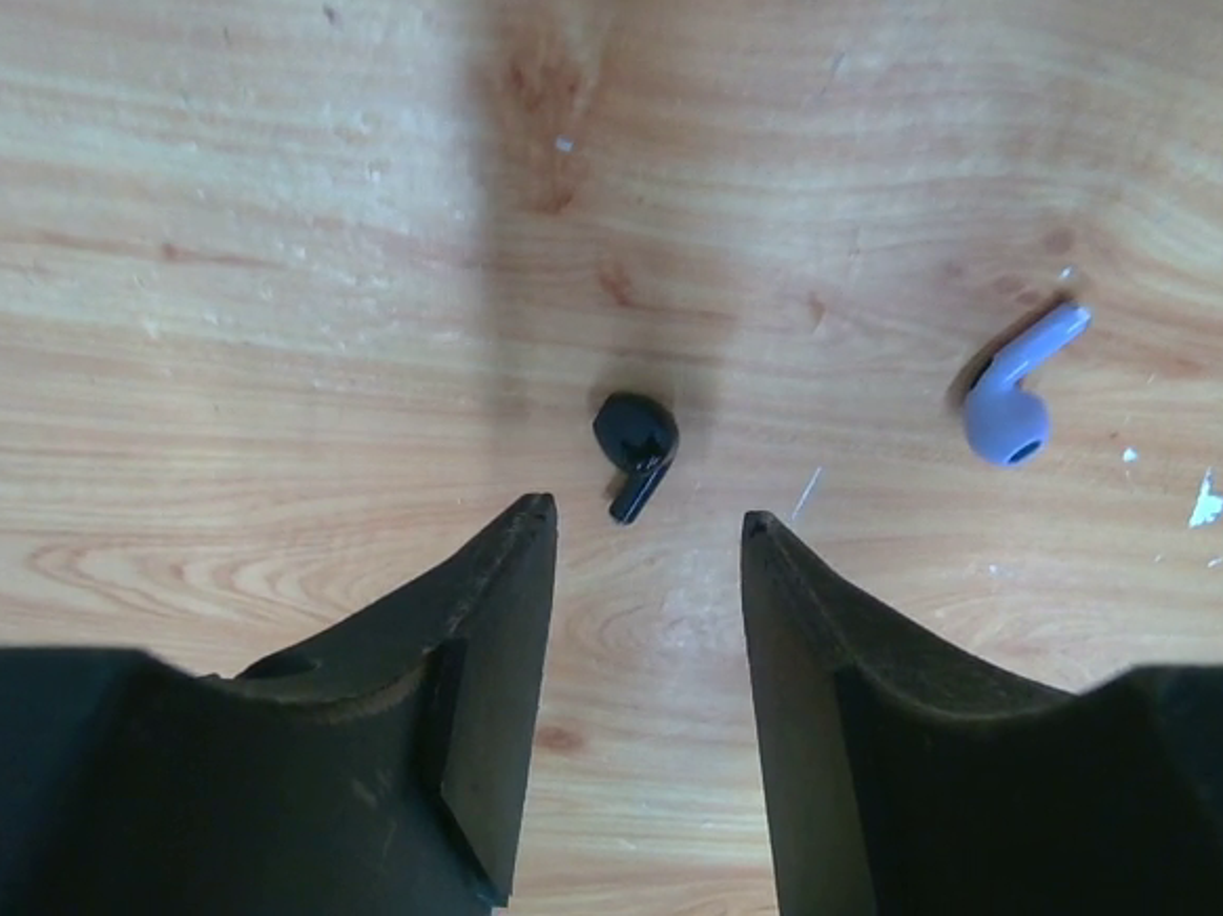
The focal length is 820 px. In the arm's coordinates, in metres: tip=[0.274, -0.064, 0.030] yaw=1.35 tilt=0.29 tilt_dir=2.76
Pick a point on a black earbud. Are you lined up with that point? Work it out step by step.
Black earbud: at (633, 454)
Spot straight below the gripper: (639, 465)
Offset right in the image ≈ -0.001 m
Offset up in the image ≈ 0.003 m
Image right, in the arm's axes = (cos(yaw), sin(yaw)) = (cos(1.35), sin(1.35)) = (0.219, 0.976)
Image up, in the arm's axes = (-sin(yaw), cos(yaw)) = (-0.976, 0.219)
Move = offset right × image right + offset up × image up = -0.001 × (0.219, 0.976) + 0.003 × (-0.976, 0.219) = (-0.003, 0.000) m
Target = tip + move = (0.274, -0.064) + (-0.003, 0.000) = (0.271, -0.064) m
Distance to move = √((-0.003)² + 0.000²) = 0.003 m
Lined up (within 0.02 m)? 0.003 < 0.02, so yes
